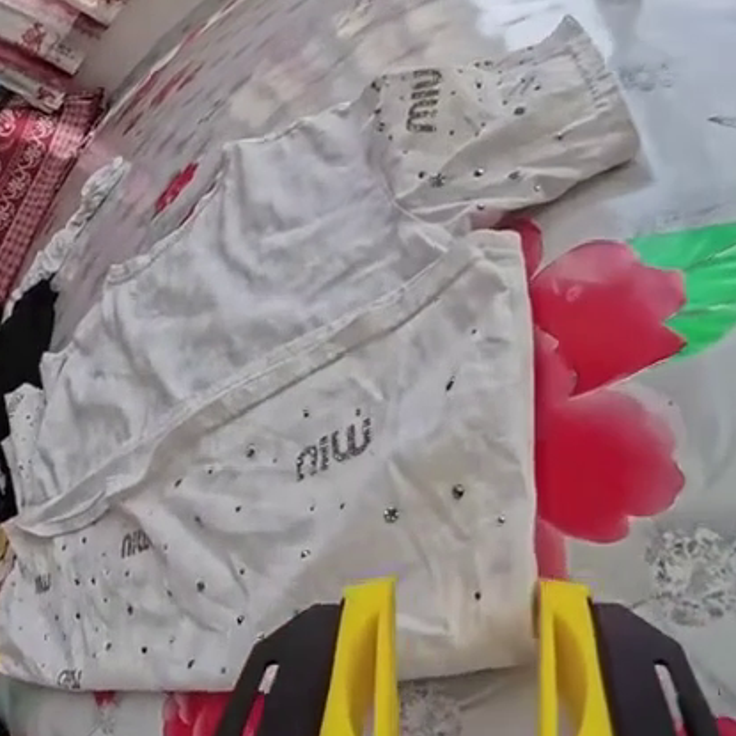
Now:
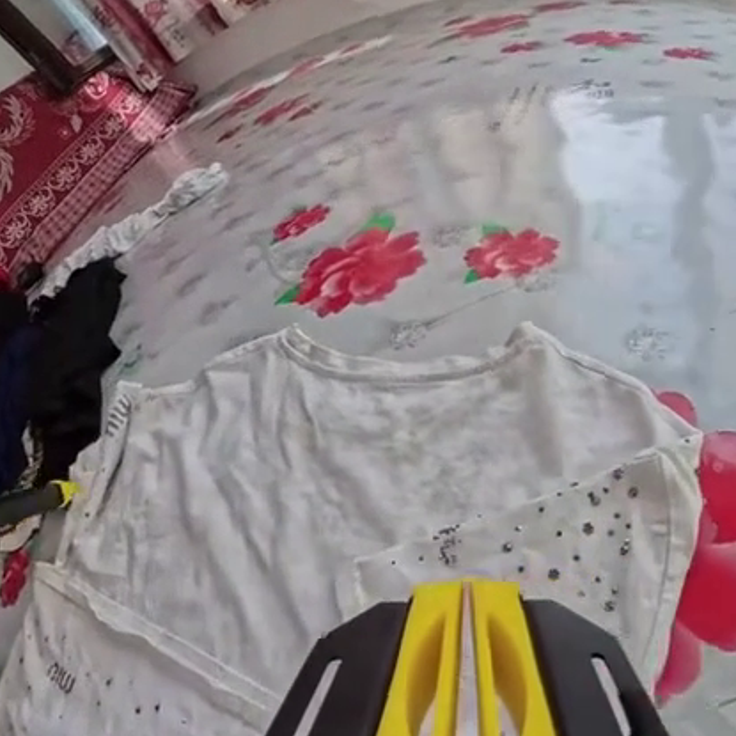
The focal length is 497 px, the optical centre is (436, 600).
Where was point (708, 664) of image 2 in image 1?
[578, 566]
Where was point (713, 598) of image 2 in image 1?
[578, 471]
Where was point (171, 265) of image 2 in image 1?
[86, 270]
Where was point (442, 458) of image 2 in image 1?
[275, 385]
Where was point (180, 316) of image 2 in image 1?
[91, 318]
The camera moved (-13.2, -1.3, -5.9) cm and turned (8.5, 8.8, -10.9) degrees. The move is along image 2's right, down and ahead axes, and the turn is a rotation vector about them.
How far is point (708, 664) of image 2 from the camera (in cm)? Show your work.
Same point in image 1: (578, 566)
Lens distortion: too large to triangulate
Estimated depth ≈ 26.2 cm
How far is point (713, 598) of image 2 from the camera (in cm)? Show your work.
Same point in image 1: (578, 471)
Lens distortion: too large to triangulate
Estimated depth ≈ 27.1 cm
